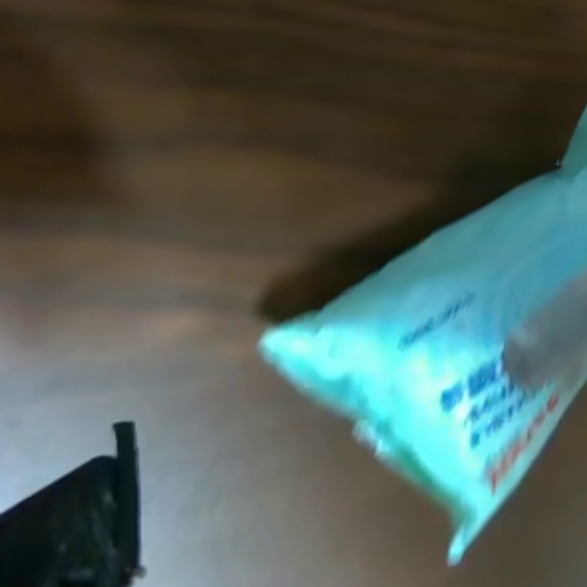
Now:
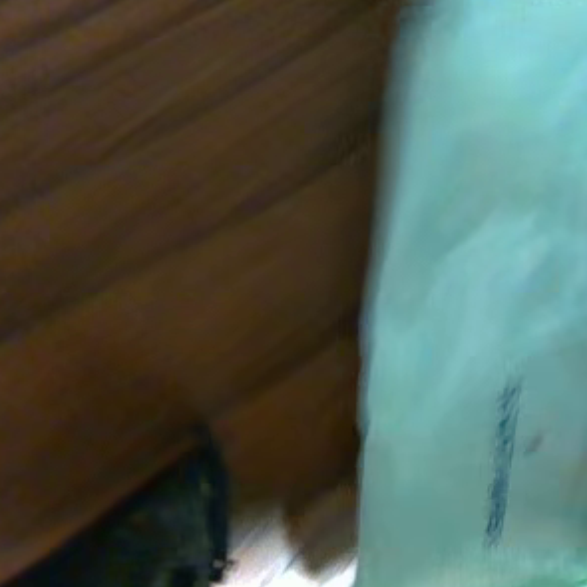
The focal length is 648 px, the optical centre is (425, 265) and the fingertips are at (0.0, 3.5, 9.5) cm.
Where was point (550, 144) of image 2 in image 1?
[562, 241]
